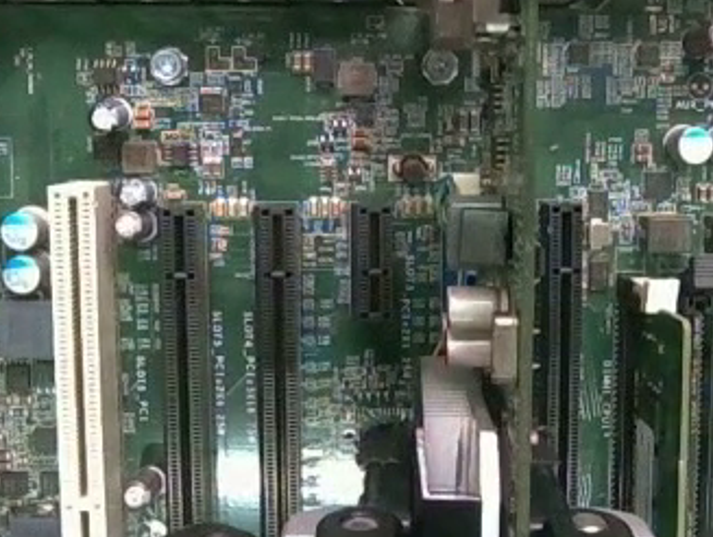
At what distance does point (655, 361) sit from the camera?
0.177 meters

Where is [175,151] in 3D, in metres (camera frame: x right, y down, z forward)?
(-0.039, -0.025, 0.187)

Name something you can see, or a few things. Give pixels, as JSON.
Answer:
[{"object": "gpu", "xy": [472, 396]}]

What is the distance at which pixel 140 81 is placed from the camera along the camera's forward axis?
0.609 feet

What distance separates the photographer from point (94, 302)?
17.9 centimetres

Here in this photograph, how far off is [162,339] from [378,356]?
0.157ft

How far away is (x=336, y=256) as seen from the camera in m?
0.192

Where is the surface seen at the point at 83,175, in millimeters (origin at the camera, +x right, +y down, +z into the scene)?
(-59, -20, 188)

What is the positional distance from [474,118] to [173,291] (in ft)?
0.249

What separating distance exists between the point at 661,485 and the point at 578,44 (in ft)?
0.314

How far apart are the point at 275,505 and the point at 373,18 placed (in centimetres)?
11.0

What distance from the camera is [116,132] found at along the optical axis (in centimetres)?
18.7

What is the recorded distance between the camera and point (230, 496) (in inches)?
7.80

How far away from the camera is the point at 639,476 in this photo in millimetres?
189

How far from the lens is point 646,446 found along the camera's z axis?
18.3 cm
